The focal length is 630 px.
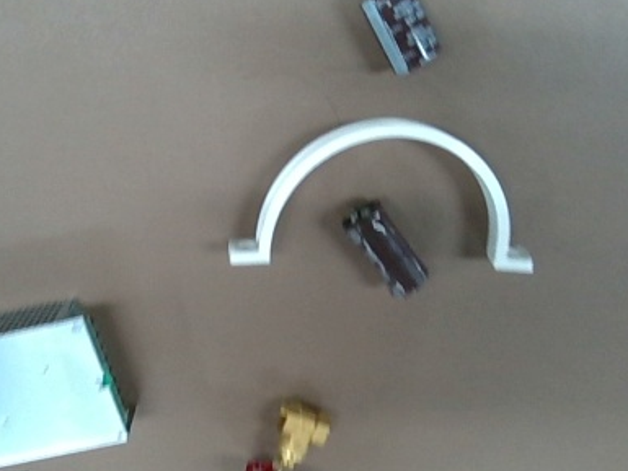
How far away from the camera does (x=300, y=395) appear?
1.549 ft

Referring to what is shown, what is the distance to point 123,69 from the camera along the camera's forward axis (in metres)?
0.380

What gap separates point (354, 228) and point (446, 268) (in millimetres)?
83

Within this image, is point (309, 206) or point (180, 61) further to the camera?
point (309, 206)

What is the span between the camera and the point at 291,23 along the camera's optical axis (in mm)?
383

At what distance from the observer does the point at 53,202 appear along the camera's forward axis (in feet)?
1.317

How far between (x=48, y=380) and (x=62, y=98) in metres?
0.185

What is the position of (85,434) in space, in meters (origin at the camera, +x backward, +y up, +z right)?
(-0.422, -0.139, -0.159)

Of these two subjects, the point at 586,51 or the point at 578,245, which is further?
the point at 578,245

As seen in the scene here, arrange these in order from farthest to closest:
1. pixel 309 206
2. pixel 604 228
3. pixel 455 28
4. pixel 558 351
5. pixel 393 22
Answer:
pixel 558 351 > pixel 604 228 > pixel 309 206 > pixel 455 28 > pixel 393 22

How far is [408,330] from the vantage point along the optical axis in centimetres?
46.3

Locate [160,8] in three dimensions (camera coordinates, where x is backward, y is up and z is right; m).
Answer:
(-0.371, 0.133, -0.090)

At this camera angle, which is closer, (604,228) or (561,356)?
(604,228)

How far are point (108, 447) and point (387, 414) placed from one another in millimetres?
218

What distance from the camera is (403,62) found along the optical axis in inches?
14.69

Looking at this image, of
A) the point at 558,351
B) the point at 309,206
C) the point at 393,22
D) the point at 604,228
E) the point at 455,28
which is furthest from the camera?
the point at 558,351

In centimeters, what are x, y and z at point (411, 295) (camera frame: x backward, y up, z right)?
(-45.4, -4.3, 6.8)

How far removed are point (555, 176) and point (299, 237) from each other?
0.174 m

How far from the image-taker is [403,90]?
0.404m

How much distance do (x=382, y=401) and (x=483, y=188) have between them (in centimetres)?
17.8

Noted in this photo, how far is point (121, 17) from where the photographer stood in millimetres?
370

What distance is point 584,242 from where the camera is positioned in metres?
0.453

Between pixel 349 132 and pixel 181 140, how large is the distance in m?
0.105
